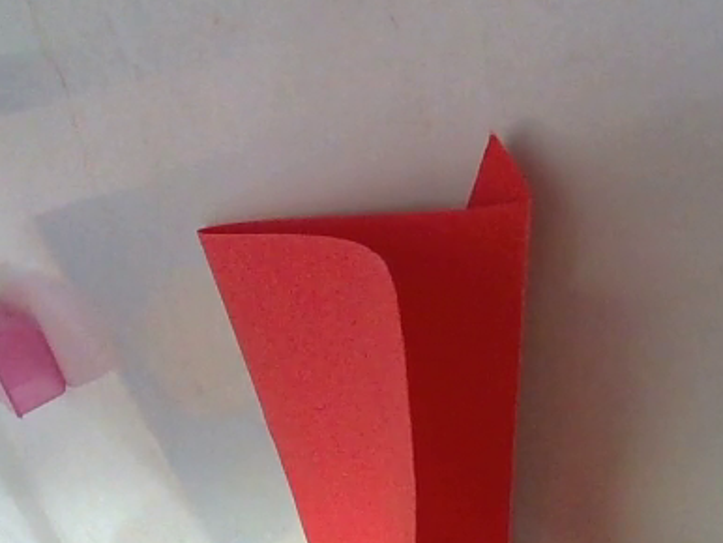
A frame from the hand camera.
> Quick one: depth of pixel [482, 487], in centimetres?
9.2 centimetres.
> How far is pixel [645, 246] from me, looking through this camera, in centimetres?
7.1 centimetres.
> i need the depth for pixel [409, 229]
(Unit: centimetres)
8.8 centimetres.
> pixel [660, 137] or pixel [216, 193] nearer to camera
Pixel [660, 137].
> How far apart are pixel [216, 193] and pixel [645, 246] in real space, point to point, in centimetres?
8.6 centimetres.
